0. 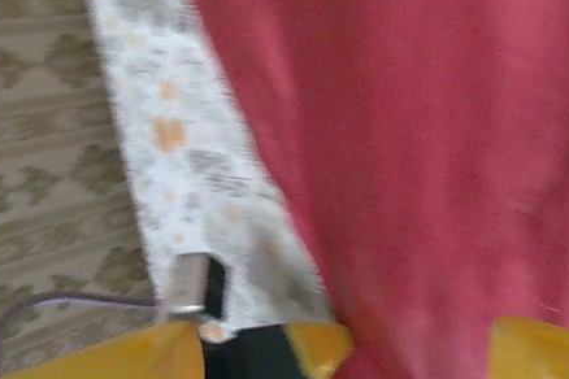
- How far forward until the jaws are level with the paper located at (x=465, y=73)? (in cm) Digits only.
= 12.4
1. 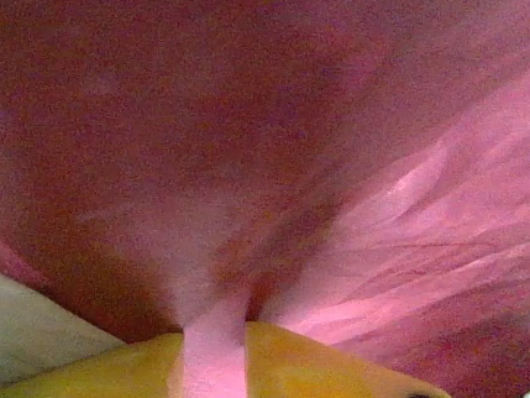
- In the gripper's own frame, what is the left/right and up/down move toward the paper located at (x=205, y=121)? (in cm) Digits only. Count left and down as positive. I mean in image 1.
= +0.1, -5.2
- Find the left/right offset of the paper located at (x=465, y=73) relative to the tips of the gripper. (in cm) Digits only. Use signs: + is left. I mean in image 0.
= -5.0
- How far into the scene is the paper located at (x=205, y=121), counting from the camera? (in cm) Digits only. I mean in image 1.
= 5.8
